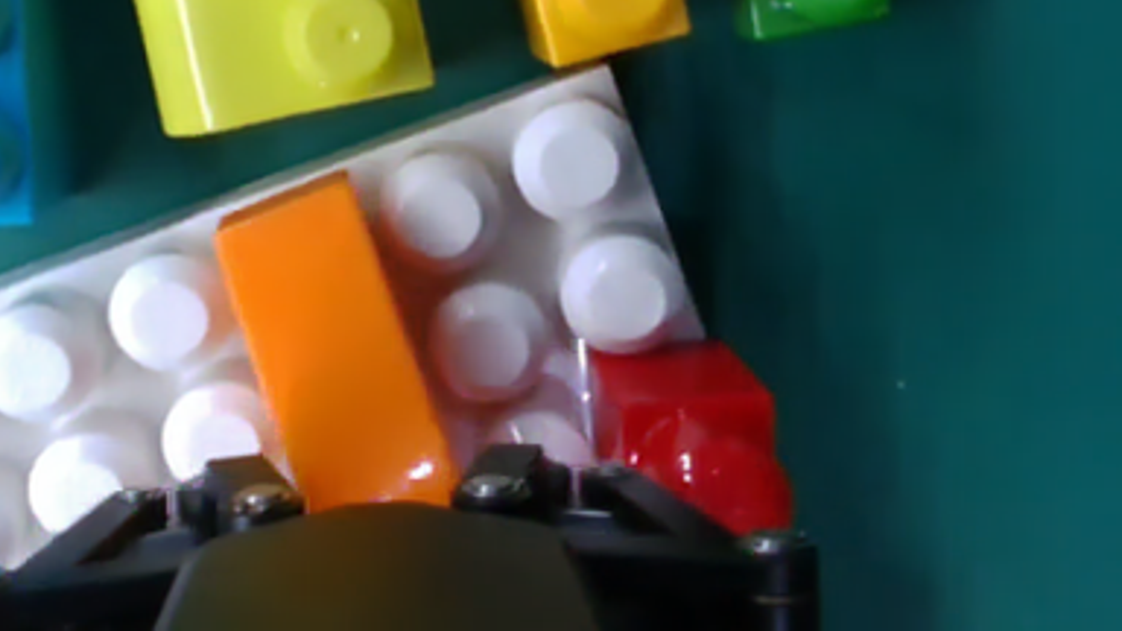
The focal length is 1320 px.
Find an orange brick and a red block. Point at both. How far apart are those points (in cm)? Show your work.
Orange brick: pixel (305, 278), depth ≈ 27.6 cm
Red block: pixel (688, 410), depth ≈ 27.1 cm
Difference across the image ≈ 8.3 cm
Depth difference = 27.6 − 27.1 = 0.5 cm
Total distance = √(difference across the image² + depth difference²) = √(8.3² + 0.5²) = 8.3 cm
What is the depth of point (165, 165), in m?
0.33
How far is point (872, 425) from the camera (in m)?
0.34
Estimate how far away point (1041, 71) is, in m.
0.33
